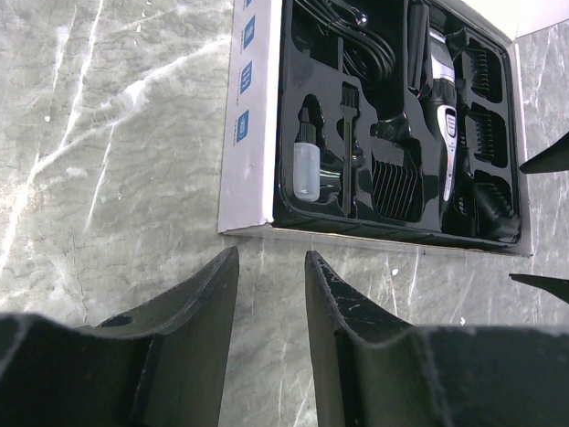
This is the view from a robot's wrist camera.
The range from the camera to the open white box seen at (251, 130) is 19.1 centimeters.
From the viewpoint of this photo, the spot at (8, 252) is 16.4 centimeters away.
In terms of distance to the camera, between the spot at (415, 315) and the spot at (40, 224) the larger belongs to the spot at (415, 315).
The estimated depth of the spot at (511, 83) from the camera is 33.4 centimeters.
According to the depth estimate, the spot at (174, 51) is 21.9 centimeters from the camera.
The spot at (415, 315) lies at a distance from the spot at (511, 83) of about 23.6 centimeters.
